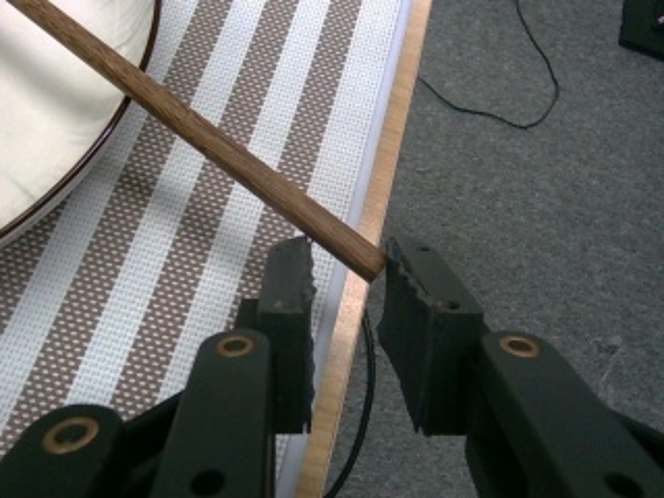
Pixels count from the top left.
Prompt: What's the as-the-crow-flies distance from the spot at pixel (148, 123) to the spot at pixel (142, 403)? In meters, please.
Response: 0.086 m

Prompt: Find the depth of the spot at pixel (100, 198). In meters, please.
Response: 0.132 m

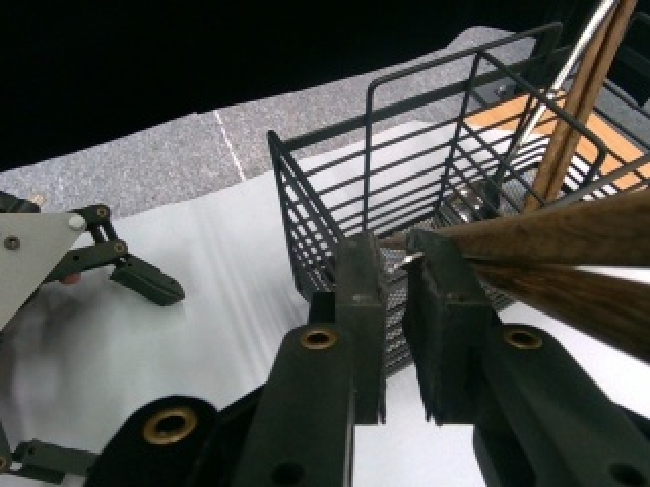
Prompt: What's the as-the-crow-flies distance from the spot at pixel (151, 212) to the spot at pixel (185, 187)? In meters, please.
Response: 0.916 m

Prompt: Find the depth of the spot at pixel (185, 187). In meters, please.
Response: 1.207 m

